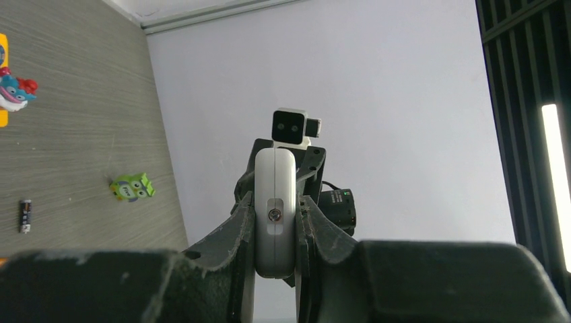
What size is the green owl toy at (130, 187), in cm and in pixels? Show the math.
Physical size ≈ 7.4 cm
Endpoints: (113, 192), (150, 182)
Size in pixels = √((150 - 113)² + (192 - 182)²) = 38 px
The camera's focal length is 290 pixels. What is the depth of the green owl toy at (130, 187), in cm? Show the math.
Distance = focal length · physical size / size in pixels = 290 · 7.4 / 38 = 56.5 cm
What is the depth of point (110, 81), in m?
0.613
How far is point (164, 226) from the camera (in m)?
0.726
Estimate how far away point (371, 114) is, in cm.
83.7
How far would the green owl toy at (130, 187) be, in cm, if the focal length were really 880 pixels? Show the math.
Distance = focal length · physical size / size in pixels = 880 · 7.4 / 38 = 171.4 cm
